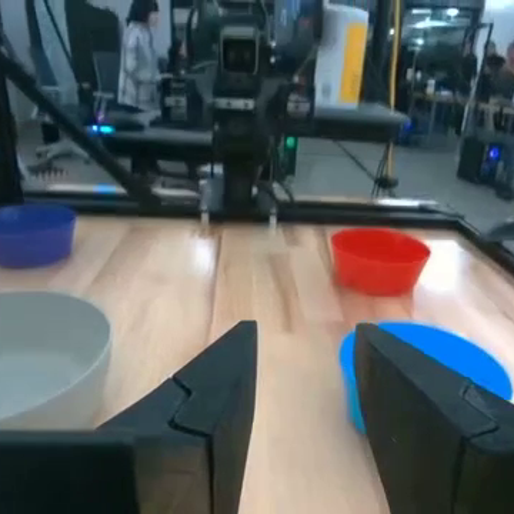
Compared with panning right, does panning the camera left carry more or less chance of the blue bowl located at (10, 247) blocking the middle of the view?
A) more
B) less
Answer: A
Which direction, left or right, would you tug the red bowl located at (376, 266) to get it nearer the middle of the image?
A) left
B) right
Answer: A
